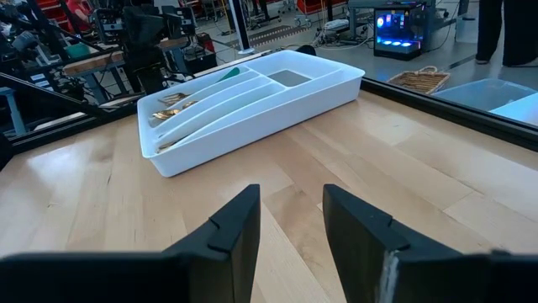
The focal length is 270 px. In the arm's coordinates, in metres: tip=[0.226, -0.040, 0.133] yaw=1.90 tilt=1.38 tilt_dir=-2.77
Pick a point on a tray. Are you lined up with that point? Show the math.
Tray: pixel (251, 93)
Spot straight below the gripper: below the image
Offset right in the image ≈ -0.065 m
Offset up in the image ≈ 0.424 m
Image right, in the arm's axes = (cos(yaw), sin(yaw)) = (cos(1.90), sin(1.90)) = (-0.323, 0.946)
Image up, in the arm's axes = (-sin(yaw), cos(yaw)) = (-0.946, -0.323)
Move = offset right * image right + offset up * image up = -0.065 * (-0.323, 0.946) + 0.424 * (-0.946, -0.323) = (-0.380, -0.198) m
New position = tip + move = (0.226, -0.040) + (-0.380, -0.198) = (-0.154, -0.238) m
Length of the move = sqrt((-0.380)^2 + (-0.198)^2) = 0.428 m
Lined up (within 0.02 m)? 0.428 >= 0.02, so no
